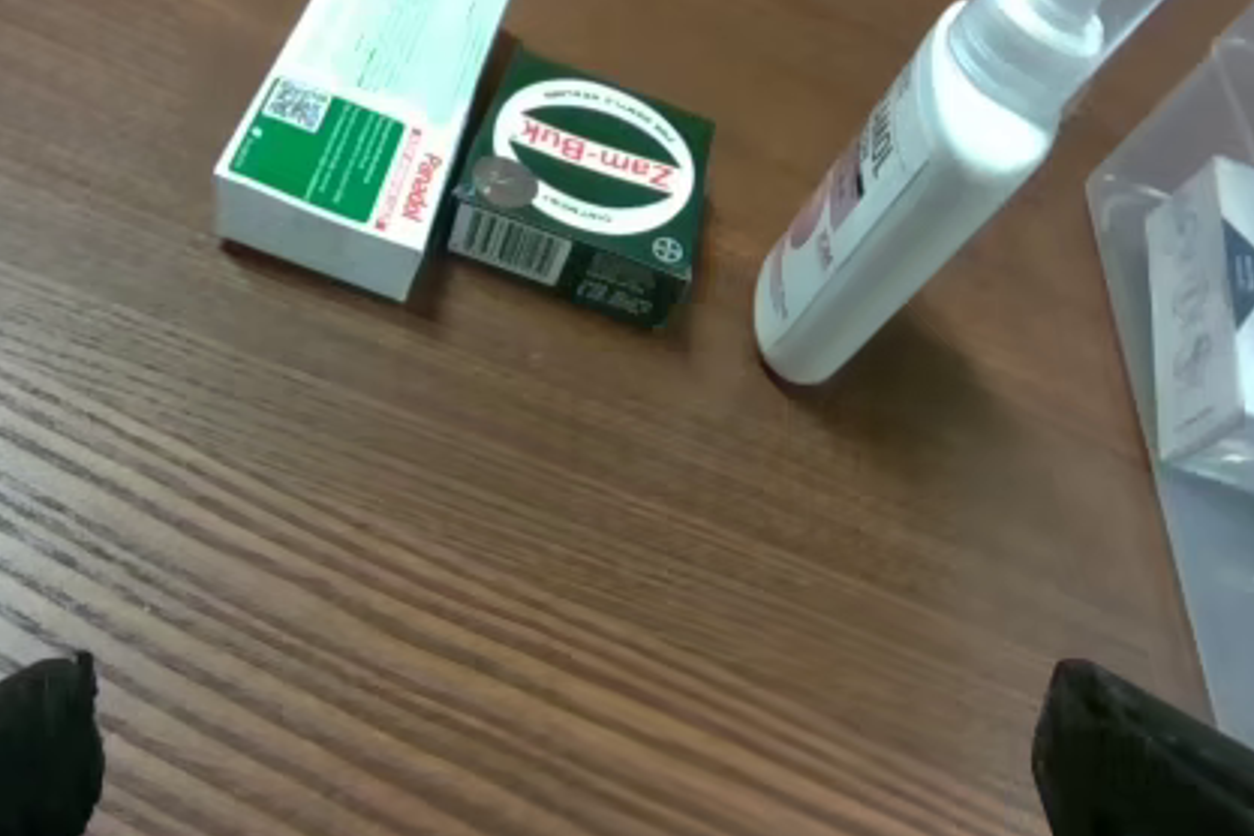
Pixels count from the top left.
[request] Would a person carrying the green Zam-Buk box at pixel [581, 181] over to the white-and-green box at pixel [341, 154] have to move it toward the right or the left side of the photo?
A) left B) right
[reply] A
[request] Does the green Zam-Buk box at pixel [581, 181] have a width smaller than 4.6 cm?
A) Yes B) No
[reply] B
